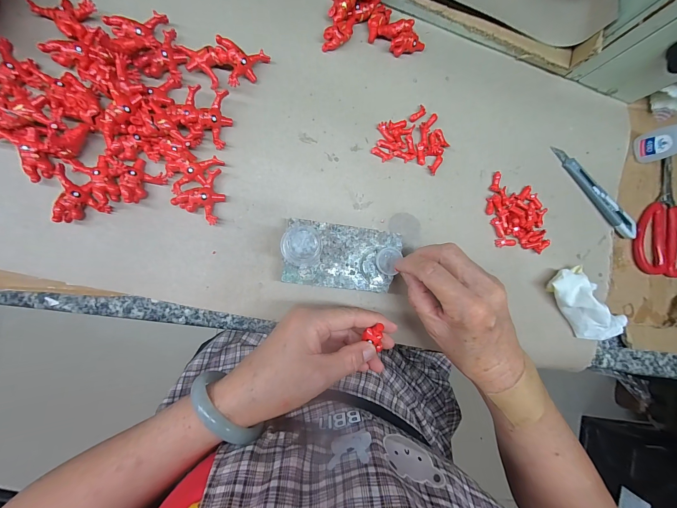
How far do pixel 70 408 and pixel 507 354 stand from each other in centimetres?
151.3

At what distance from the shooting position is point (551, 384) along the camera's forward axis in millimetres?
1273

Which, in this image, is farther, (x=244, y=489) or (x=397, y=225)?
(x=397, y=225)

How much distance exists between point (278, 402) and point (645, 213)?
0.48 m

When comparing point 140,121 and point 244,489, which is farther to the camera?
point 140,121

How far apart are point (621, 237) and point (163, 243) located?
0.51 metres

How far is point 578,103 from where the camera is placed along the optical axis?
347 millimetres

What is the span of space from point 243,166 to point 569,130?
380 mm

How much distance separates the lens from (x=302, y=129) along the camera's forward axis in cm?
28.7

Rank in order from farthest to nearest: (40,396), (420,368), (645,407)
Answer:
(645,407)
(40,396)
(420,368)

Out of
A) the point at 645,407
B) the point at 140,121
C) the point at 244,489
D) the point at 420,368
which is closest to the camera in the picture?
the point at 244,489

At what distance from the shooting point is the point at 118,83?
0.780 ft

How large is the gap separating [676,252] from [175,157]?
0.58 metres

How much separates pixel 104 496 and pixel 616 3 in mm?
629

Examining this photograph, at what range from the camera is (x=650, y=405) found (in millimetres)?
1162

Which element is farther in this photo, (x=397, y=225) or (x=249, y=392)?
(x=397, y=225)

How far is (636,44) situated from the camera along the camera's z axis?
11.48 inches

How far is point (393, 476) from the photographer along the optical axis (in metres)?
0.19

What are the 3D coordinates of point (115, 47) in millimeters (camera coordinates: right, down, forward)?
(-182, -168, 234)

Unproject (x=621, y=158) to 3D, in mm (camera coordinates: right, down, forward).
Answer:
(345, -116, 349)

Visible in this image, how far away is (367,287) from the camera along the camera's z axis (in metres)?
0.28

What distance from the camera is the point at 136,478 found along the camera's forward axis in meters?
0.21

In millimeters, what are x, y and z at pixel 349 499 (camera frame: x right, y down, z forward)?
(7, 150, 175)
